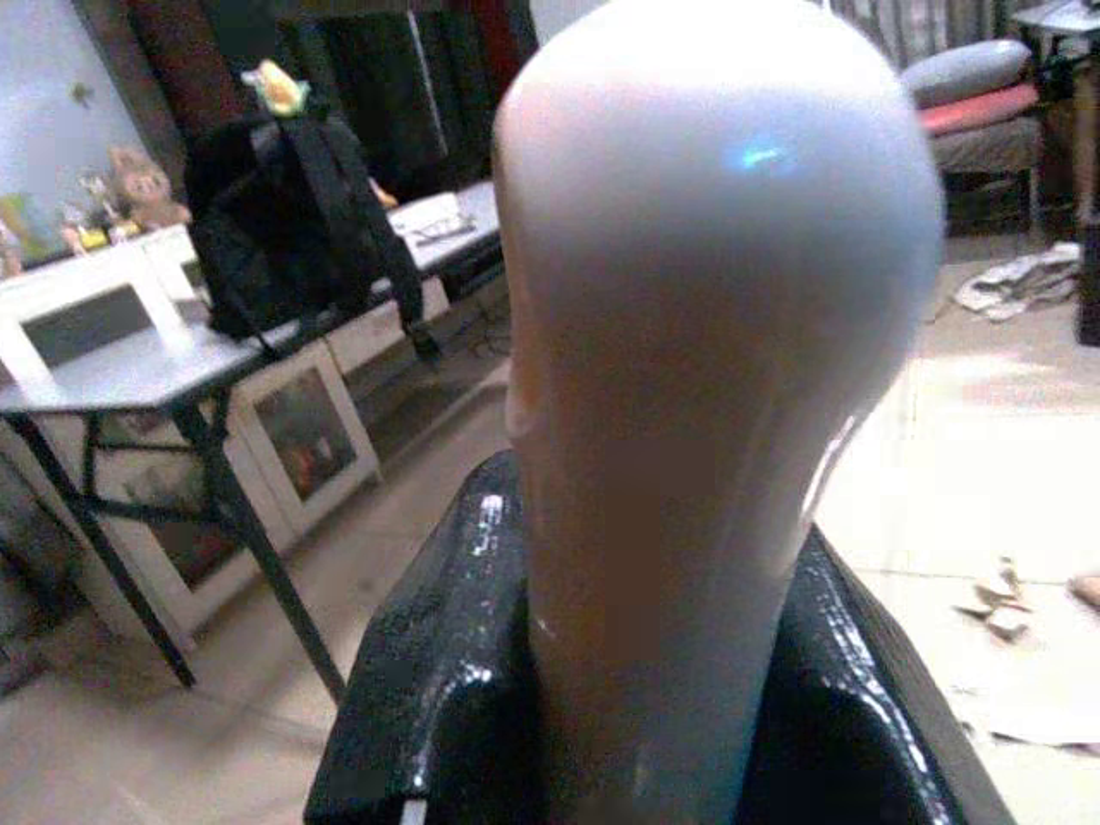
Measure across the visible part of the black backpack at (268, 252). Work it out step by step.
Real size ≈ 25.3 cm
Edge pixels: (201, 267), (390, 227)
Size in the image = √((390 - 201)² + (267 - 227)²) = 193 px
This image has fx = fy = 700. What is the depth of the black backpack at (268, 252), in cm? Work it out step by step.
Distance = focal length · real size / size in the image = 700 · 25.3 / 193 = 91.8 cm
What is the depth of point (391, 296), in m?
1.02
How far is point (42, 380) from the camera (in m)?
1.18
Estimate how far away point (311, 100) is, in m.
0.91
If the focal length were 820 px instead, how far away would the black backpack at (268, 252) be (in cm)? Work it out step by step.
Distance = focal length · real size / size in the image = 820 · 25.3 / 193 = 107.5 cm
